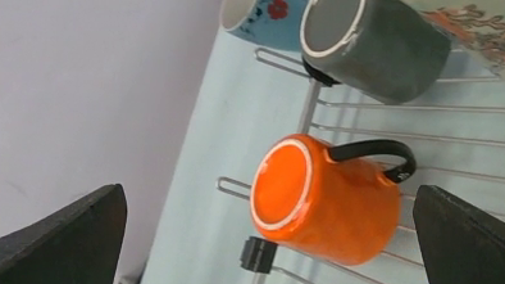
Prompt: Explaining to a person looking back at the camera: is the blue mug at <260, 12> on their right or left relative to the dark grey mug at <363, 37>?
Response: Right

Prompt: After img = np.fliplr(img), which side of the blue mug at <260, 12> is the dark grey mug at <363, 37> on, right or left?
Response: Left

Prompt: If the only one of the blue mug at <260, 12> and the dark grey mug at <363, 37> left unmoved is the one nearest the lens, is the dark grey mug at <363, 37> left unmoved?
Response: Yes

